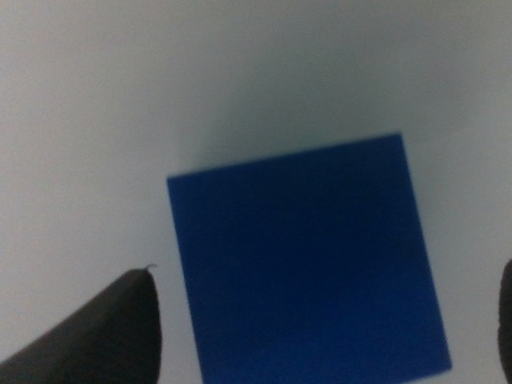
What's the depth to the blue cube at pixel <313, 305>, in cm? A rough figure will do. 14
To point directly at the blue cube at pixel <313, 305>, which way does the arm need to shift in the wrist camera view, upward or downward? down
